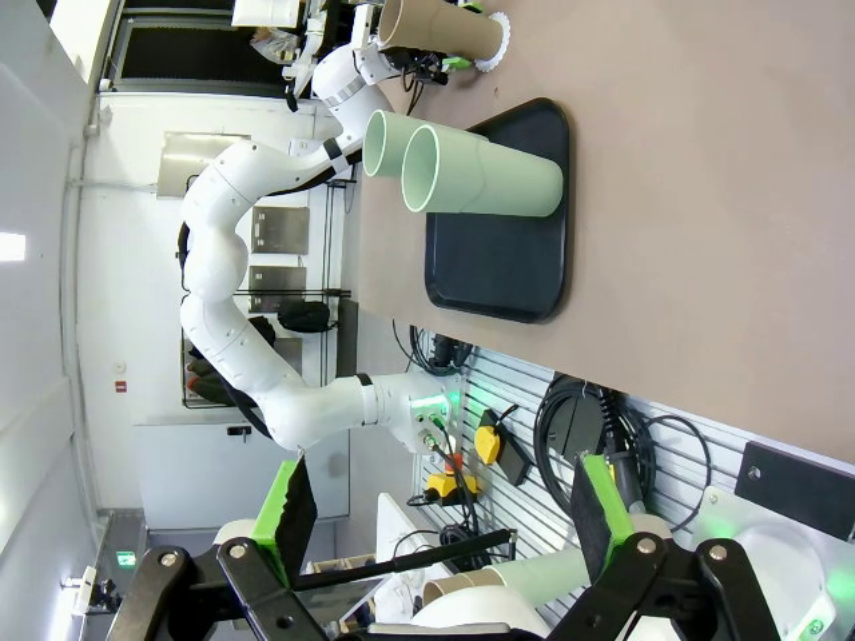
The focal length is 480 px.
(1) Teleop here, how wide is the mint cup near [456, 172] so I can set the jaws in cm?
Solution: It's about 7.5 cm across.
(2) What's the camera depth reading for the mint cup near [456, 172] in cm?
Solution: Looks like 42.6 cm.
